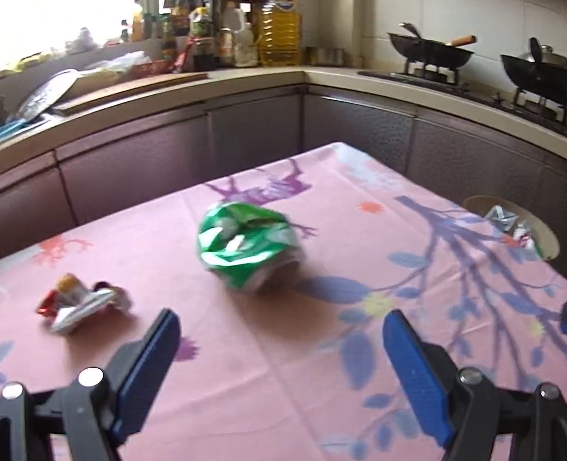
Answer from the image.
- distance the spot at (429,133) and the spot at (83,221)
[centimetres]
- 87.3 centimetres
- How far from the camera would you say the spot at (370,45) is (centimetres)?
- 118.6 centimetres
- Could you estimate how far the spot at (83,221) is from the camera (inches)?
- 21.6 inches
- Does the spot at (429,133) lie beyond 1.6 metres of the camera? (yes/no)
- no
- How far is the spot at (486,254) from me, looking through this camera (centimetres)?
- 31.9 centimetres
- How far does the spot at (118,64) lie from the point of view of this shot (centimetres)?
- 79.8 centimetres
